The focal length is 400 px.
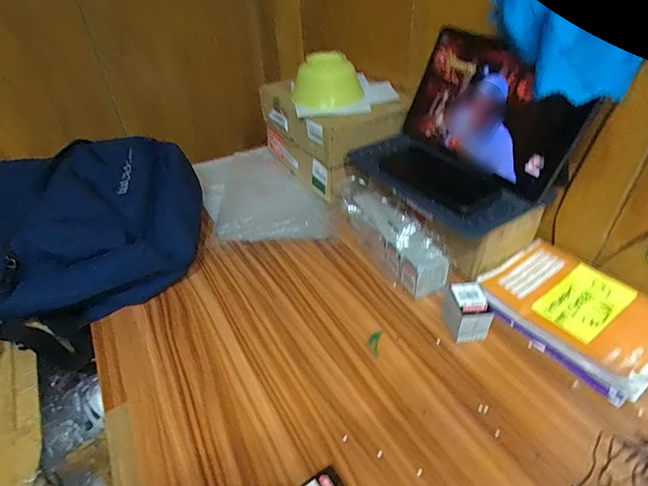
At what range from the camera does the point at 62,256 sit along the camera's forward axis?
0.52 m

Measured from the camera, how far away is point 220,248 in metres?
0.62

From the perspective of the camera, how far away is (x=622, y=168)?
0.48 metres

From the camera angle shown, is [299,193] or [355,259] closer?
[355,259]

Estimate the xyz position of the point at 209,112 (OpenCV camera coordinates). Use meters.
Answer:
(-0.335, -0.381, 1.167)

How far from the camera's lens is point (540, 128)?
0.51 metres

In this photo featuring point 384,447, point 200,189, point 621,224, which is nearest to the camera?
point 384,447

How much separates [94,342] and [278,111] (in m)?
0.50

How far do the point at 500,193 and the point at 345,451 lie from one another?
37.6 cm

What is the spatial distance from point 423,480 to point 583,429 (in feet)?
0.58

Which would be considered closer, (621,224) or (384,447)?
(384,447)

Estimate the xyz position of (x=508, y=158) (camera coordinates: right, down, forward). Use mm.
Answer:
(254, -117, 549)

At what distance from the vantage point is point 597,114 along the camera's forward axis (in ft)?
1.50

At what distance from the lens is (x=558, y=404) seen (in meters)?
0.43

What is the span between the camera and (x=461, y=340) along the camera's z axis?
1.601 ft

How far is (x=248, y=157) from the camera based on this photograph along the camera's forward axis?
0.87m

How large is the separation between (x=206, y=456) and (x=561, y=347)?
41.4 cm

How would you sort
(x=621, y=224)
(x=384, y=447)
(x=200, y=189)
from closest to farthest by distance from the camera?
(x=384, y=447) → (x=621, y=224) → (x=200, y=189)

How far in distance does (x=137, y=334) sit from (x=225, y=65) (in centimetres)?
84.9

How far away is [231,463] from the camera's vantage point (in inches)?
15.32

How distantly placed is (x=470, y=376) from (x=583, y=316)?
17.1 centimetres

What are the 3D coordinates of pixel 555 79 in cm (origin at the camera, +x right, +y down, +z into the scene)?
(21.5, -15.2, 37.1)
